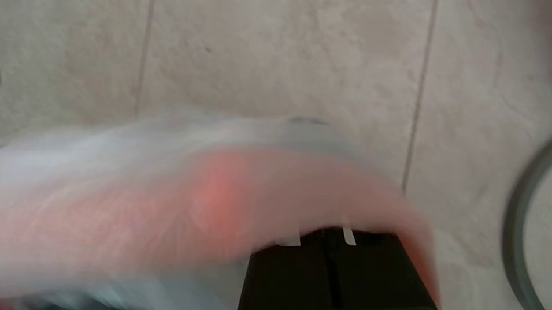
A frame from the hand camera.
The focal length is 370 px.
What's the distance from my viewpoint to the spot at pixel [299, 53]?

Maybe 38.6 cm.

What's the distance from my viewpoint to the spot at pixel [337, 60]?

Maybe 37.9 cm.

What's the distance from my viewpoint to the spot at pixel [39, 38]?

Maybe 45.2 cm.

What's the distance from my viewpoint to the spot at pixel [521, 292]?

Maybe 35.3 cm.

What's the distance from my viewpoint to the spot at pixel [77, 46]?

Maybe 44.2 cm.

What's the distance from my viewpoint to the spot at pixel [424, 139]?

Maybe 36.6 cm.

